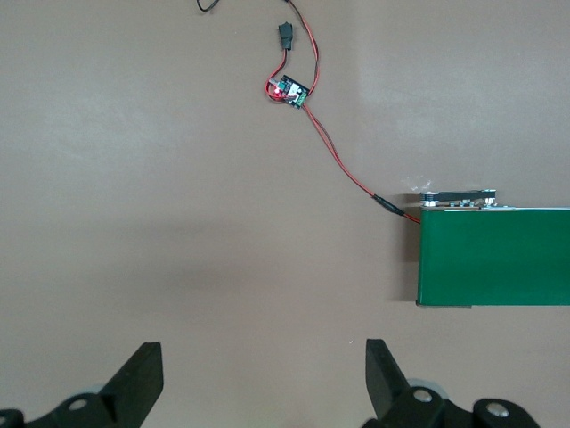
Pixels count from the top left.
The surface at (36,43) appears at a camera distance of 22.5 inches.
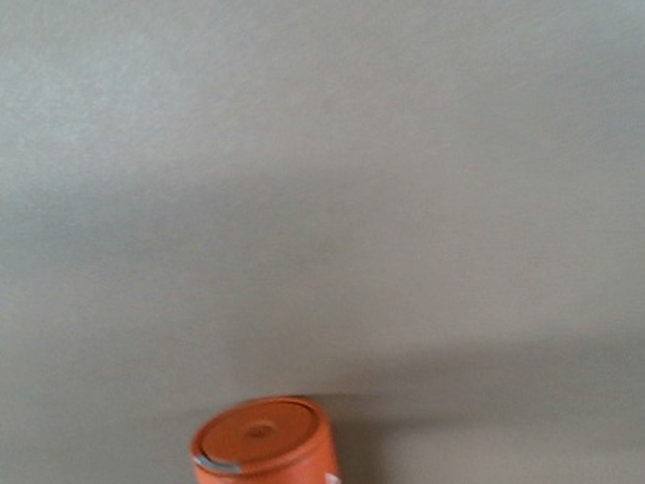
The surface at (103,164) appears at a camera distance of 8.1 inches.
